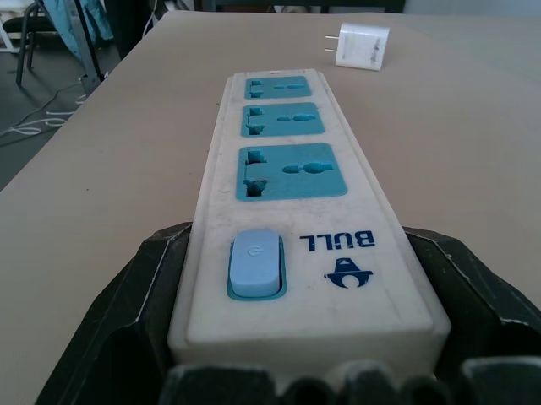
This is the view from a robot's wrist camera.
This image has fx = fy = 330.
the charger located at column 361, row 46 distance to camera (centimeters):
31.0
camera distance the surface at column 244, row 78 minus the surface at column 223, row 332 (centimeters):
12.3
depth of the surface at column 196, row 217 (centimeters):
9.2
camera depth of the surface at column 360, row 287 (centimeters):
7.0
